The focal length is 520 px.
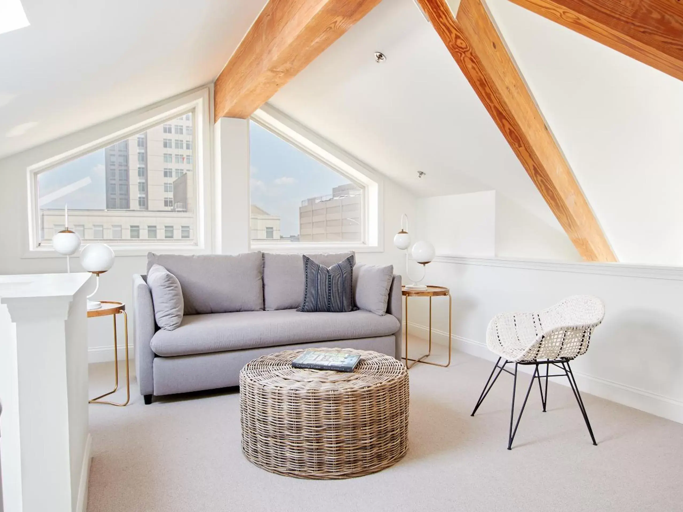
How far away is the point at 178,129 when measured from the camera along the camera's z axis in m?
4.68

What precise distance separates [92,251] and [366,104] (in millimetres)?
2283

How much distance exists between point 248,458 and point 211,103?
10.7 feet

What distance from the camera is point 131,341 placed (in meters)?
4.43

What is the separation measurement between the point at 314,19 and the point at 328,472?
213 cm

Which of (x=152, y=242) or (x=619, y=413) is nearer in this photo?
(x=619, y=413)

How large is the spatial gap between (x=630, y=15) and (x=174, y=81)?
10.2 feet

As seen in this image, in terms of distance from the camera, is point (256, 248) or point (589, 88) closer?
point (589, 88)

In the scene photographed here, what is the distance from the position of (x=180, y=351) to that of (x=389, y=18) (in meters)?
2.35

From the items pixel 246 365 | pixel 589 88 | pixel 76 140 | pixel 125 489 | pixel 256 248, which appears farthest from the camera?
pixel 256 248

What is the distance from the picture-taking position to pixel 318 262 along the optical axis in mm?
4102

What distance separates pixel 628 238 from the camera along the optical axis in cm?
422

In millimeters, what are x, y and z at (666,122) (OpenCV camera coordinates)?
(1920, -792, 3077)

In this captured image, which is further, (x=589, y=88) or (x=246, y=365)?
(x=589, y=88)

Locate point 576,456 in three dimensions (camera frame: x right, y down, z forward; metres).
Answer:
(1.10, 0.94, 2.44)

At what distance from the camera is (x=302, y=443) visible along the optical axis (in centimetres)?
226

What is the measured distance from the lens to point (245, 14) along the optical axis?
10.4ft

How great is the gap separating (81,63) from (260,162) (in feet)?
7.83

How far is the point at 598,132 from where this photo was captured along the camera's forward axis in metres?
3.36

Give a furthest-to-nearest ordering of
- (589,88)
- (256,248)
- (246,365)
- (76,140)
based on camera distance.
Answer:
(256,248) > (76,140) > (589,88) > (246,365)

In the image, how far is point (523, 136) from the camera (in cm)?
346

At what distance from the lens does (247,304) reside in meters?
3.90

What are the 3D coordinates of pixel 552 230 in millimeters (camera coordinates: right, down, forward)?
(1891, -234, 4679)
